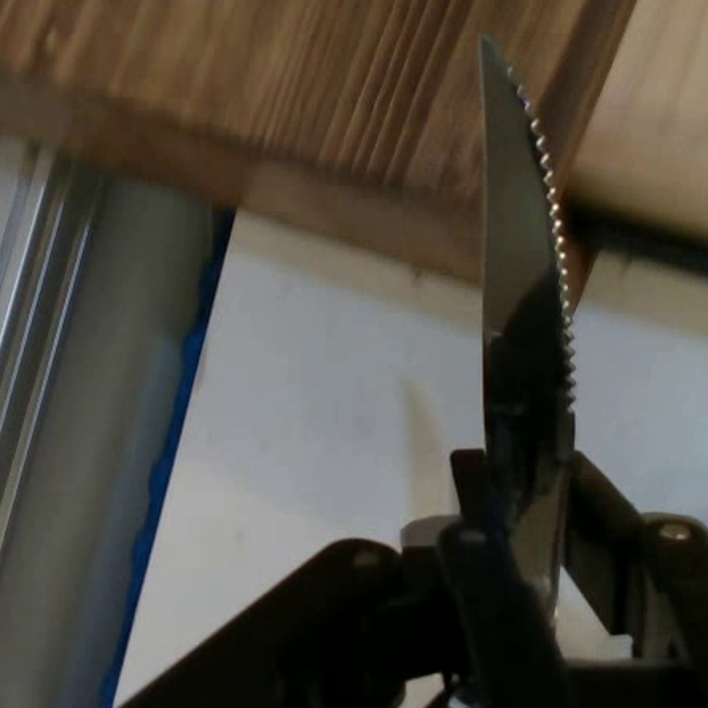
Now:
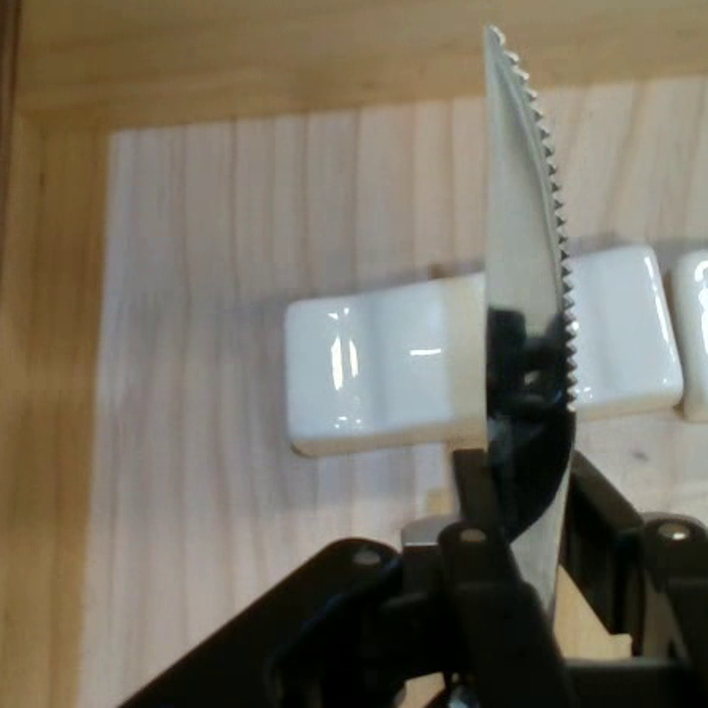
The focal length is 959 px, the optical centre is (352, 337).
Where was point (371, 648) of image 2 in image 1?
moved
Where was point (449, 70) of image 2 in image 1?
out of view
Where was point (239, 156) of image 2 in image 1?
out of view
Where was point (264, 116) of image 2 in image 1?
out of view
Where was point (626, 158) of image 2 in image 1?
out of view
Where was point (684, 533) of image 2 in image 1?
on the gripper
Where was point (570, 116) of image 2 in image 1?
out of view
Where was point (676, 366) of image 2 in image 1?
out of view
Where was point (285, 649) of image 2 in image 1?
on the gripper
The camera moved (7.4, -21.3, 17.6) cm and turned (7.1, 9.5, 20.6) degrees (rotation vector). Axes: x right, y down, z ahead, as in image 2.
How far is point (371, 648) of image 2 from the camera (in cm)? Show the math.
Same point in image 1: it moved, so can't triangulate
Estimated depth ~ 13.0 cm
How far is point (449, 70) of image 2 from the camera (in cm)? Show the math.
Same point in image 1: out of view, so can't triangulate
Estimated depth ~ 29.4 cm
